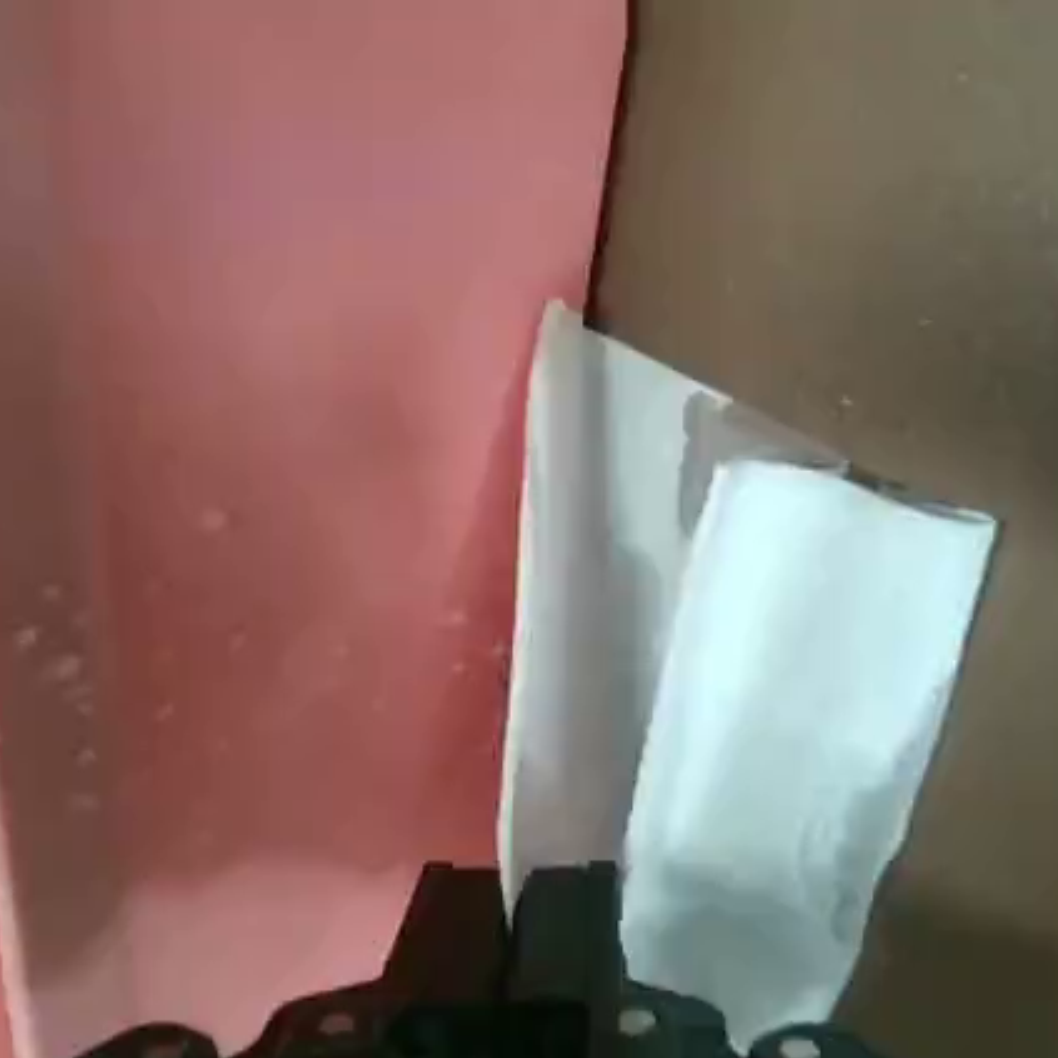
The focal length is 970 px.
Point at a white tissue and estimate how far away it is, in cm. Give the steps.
Pixel: (741, 619)
Endpoints: (515, 628), (922, 770)
Apparent span = sqrt((922 - 515)**2 + (770 - 628)**2) = 431 px
Actual span ~ 6.8 cm
Distance from the camera = focal length * actual span / apparent span = 970 * 6.8 / 431 = 15.3 cm
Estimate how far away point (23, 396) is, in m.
0.10
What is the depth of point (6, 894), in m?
0.12
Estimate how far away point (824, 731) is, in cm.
14.6
